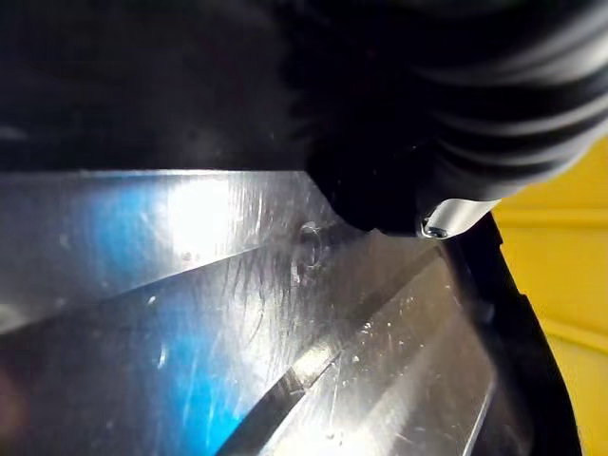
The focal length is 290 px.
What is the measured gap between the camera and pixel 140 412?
0.05 metres

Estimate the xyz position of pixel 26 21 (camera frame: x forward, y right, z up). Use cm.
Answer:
(3.5, -3.5, 2.7)

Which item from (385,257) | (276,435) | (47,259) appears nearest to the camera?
(47,259)

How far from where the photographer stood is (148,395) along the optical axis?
5.4 centimetres

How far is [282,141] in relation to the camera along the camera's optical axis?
8.6 cm

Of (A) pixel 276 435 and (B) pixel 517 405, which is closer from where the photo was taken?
(A) pixel 276 435

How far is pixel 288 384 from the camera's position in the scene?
7.8 centimetres

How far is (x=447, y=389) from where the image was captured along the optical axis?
12.5 centimetres

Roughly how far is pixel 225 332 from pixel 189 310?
0.01 meters

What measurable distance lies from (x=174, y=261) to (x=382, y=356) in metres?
0.08

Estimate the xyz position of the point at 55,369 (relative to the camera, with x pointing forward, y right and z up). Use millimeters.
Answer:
(47, -42, -21)

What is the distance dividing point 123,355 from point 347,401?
6.6 cm

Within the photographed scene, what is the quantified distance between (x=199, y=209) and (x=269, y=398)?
1.95 inches

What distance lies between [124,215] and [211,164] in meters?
0.02

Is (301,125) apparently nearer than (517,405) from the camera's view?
Yes

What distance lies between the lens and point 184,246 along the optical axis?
0.06 m

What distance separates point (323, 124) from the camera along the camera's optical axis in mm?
79

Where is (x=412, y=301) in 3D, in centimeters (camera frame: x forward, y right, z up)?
(12.3, 4.3, -2.7)

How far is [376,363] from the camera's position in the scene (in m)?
0.10

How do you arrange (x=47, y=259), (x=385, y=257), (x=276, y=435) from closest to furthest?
(x=47, y=259) < (x=276, y=435) < (x=385, y=257)

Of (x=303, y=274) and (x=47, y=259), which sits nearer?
(x=47, y=259)

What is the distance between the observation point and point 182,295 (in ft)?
0.21
